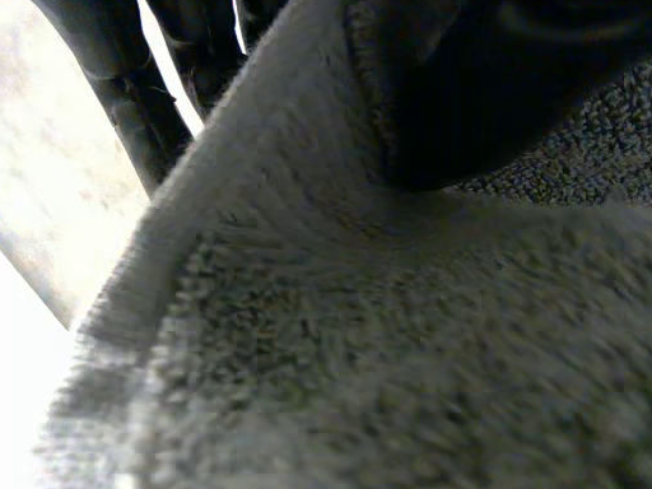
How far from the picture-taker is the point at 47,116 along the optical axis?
73.3 cm

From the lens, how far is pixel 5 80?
72.9cm

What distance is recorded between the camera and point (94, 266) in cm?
73.4

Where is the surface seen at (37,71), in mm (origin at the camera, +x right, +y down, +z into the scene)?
(-421, -253, 731)

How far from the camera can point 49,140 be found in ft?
2.406

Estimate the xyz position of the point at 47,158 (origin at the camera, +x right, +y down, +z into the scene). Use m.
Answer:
(-0.406, -0.126, 0.733)

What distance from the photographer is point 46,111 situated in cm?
73.2

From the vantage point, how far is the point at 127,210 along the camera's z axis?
2.421 ft

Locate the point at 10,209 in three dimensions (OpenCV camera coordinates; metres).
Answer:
(-0.457, -0.051, 0.732)

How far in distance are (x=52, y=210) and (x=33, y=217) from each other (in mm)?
29

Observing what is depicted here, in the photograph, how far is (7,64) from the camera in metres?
0.729

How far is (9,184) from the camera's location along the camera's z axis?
0.732 metres

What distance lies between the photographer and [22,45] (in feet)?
2.393
